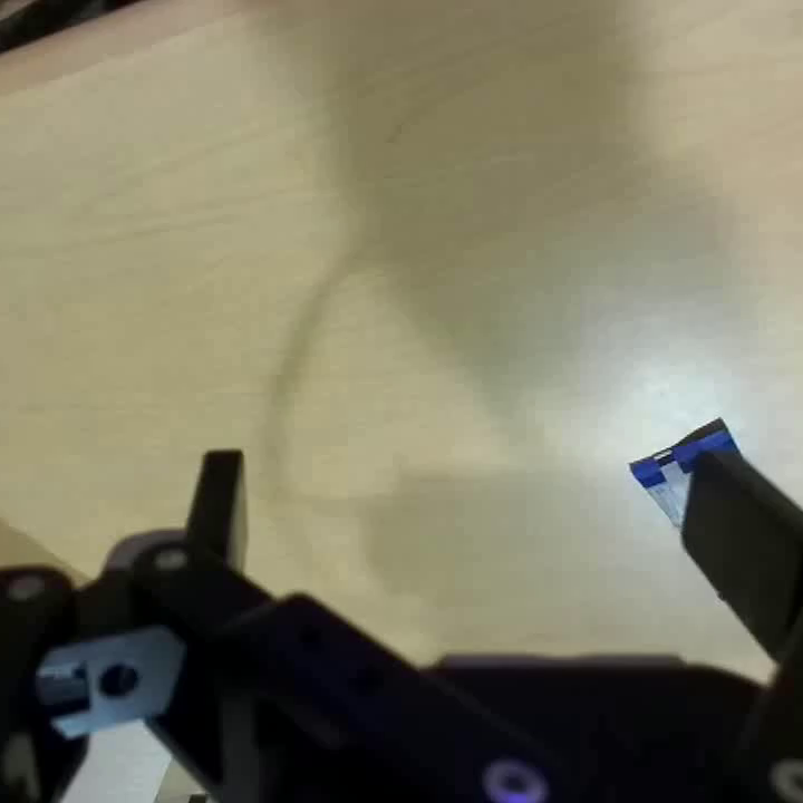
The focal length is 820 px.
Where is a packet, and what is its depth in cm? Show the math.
Position in the image: (665, 479)
Opposite edges: (653, 497), (729, 431)
Size in pixels = sqrt((729 - 653)^2 + (497 - 431)^2) = 101 px
Physical size: about 7.1 cm
Depth = focal length * physical size / size in pixels = 820 * 7.1 / 101 = 57.6 cm
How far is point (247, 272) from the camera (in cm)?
59.5
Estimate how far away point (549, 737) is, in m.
0.09
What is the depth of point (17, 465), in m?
0.73
